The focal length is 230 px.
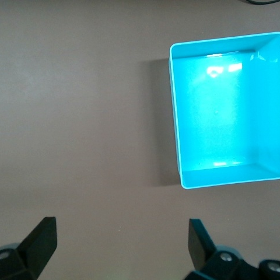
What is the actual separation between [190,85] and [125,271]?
1.847ft

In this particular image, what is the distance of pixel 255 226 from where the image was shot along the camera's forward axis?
64.0cm

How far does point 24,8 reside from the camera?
0.552 meters

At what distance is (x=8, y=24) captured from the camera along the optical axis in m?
0.557

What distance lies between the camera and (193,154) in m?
0.610

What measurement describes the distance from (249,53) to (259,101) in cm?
12.3

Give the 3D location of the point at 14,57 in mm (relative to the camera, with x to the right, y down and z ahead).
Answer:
(-320, -211, 569)

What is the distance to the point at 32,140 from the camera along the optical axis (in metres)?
0.603

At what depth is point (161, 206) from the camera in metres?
0.631

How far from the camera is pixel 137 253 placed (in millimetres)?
655

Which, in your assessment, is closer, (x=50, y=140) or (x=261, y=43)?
(x=261, y=43)

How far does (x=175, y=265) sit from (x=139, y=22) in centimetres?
67.8

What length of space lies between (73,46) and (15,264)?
0.561 metres

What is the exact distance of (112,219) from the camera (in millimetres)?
637

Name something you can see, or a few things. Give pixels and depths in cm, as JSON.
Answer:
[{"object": "turquoise bin", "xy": [269, 105], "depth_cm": 53.2}]

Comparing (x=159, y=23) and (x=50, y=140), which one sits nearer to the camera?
(x=159, y=23)

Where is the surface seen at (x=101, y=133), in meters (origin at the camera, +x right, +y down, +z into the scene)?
(-0.103, -0.018, 0.599)

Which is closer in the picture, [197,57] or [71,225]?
[197,57]
